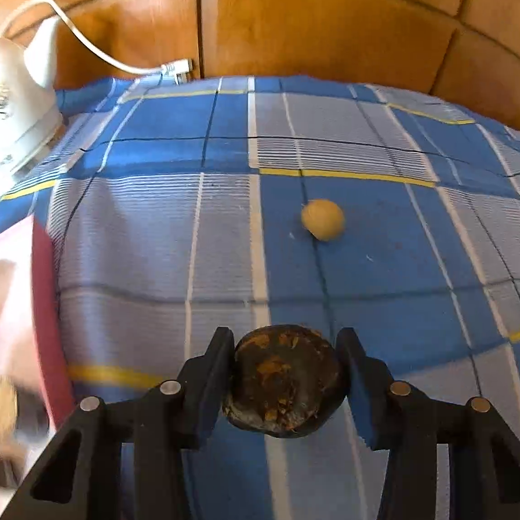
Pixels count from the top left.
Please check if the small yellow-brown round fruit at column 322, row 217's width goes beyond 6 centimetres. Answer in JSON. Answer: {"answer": false}
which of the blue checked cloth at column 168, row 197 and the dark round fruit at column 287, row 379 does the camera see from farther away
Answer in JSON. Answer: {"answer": "blue checked cloth"}
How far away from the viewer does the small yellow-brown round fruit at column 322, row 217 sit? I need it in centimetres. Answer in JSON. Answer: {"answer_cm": 16.8}
